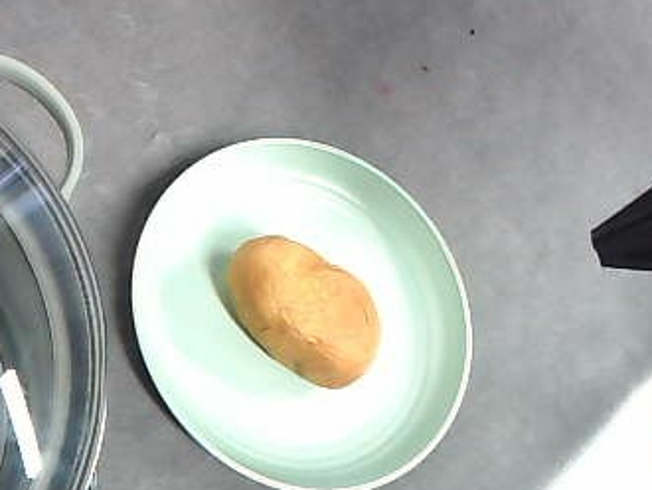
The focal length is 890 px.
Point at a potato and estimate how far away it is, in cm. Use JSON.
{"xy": [305, 307], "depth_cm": 46.8}
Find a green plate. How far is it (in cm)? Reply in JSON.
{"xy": [295, 435], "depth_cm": 49.5}
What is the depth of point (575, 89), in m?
0.636
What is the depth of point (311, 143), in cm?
51.9
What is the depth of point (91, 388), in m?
0.315
